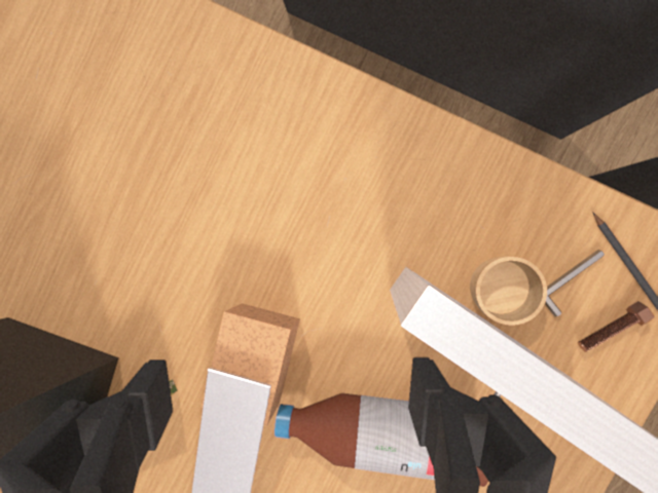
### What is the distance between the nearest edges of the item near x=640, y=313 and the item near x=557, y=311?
approx. 2.9 cm

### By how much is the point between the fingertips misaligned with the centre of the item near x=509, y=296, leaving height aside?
approx. 15.7 cm

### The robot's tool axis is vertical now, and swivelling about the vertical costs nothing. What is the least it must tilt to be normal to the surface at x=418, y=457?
approx. 3°

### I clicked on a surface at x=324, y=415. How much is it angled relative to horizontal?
approx. 52°

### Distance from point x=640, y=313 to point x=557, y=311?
approx. 6.7 cm

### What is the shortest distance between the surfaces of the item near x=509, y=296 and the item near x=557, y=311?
approx. 0.4 cm

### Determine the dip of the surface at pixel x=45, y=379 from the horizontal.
approx. 90°

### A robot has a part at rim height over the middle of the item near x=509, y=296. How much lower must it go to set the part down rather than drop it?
approx. 3.0 cm

